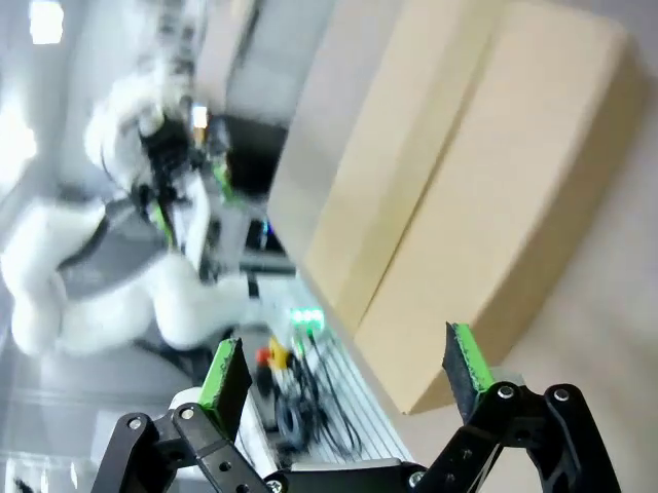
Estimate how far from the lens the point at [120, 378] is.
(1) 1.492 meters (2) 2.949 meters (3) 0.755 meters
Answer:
(2)
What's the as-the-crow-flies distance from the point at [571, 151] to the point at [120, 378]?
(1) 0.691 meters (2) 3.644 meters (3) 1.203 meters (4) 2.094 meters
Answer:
(2)
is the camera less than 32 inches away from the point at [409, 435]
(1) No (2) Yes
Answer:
(2)
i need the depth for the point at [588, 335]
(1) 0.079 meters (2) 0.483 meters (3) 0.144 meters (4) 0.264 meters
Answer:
(4)
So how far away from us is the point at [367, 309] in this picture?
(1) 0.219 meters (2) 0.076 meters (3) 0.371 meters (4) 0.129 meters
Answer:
(3)
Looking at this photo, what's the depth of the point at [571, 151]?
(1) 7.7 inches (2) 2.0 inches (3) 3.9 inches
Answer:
(1)
